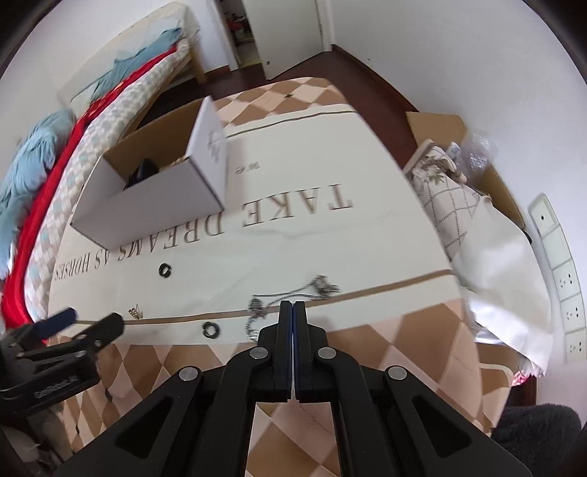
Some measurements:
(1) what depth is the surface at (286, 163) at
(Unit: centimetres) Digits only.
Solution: 22.6
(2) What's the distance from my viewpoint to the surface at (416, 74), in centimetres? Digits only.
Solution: 66.5
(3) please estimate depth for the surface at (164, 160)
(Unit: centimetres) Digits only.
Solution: 26.0
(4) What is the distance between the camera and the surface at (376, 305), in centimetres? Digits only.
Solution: 15.2
